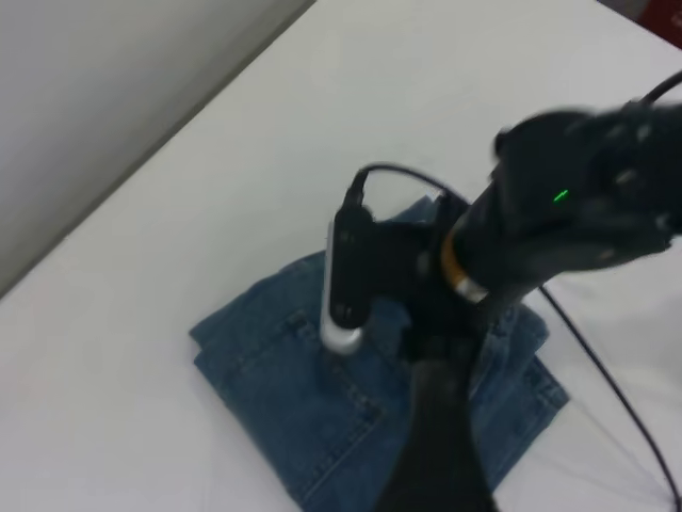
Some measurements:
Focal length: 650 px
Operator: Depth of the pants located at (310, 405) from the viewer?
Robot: 0.545 meters, roughly.
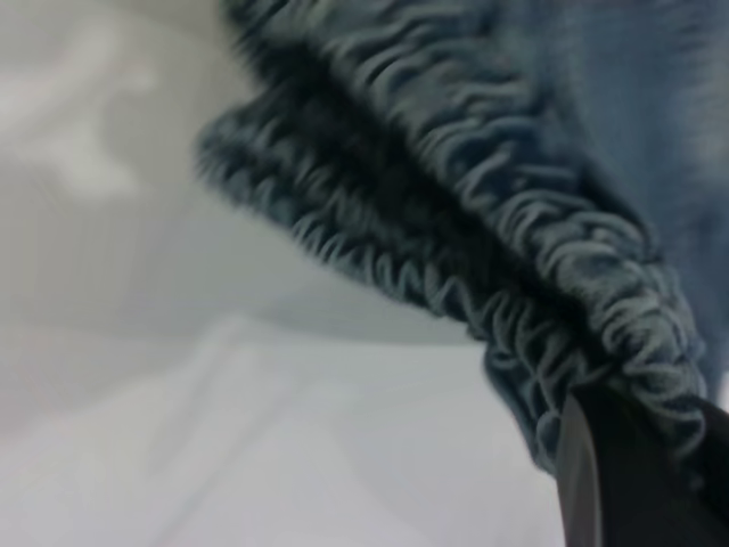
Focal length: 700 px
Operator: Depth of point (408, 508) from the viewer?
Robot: 0.325 meters, roughly.
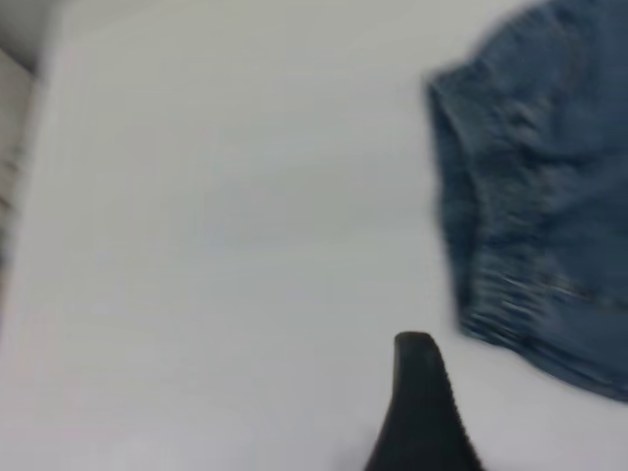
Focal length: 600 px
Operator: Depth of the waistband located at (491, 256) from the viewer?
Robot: 0.437 meters, roughly.
